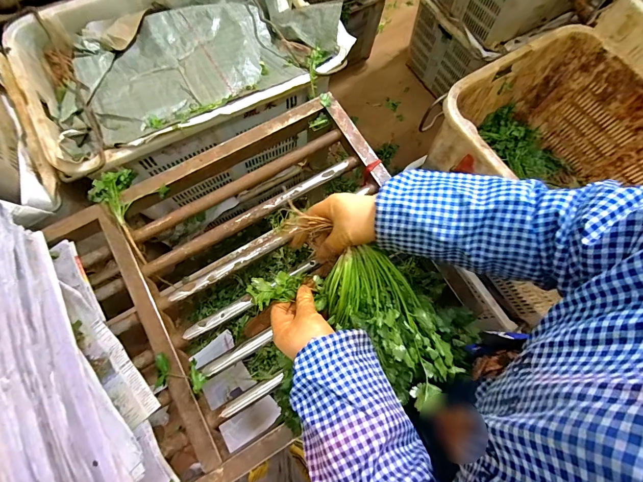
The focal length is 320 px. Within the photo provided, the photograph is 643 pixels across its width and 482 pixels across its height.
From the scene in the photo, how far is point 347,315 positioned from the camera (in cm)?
42.1

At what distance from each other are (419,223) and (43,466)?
1.416 feet

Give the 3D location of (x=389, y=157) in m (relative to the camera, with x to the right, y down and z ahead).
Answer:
(0.317, -0.388, 1.489)

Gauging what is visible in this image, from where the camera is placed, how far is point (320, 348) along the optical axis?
358mm

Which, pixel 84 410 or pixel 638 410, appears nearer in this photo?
pixel 638 410

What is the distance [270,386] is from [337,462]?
0.168m

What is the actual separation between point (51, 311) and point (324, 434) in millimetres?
387

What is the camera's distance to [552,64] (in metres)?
0.876

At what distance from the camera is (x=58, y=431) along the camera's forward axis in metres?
0.323

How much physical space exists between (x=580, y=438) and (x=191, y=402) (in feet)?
1.392

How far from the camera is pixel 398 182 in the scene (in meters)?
0.391

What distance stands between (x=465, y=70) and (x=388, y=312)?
4.384ft

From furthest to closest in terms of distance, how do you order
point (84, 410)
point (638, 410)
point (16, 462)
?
point (84, 410)
point (16, 462)
point (638, 410)

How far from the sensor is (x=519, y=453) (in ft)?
0.672

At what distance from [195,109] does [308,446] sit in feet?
2.303

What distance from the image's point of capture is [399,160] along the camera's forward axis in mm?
1522

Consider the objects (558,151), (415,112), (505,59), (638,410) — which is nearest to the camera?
(638,410)

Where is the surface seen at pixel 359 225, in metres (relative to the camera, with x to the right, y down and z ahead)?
(0.047, -0.019, 0.399)

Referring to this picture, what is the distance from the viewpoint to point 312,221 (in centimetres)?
42.9

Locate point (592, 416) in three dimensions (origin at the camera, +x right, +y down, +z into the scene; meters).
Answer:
(0.141, 0.092, 0.167)

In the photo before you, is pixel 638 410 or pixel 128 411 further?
pixel 128 411

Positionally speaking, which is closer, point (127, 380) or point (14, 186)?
point (127, 380)

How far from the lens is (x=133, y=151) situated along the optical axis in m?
0.649
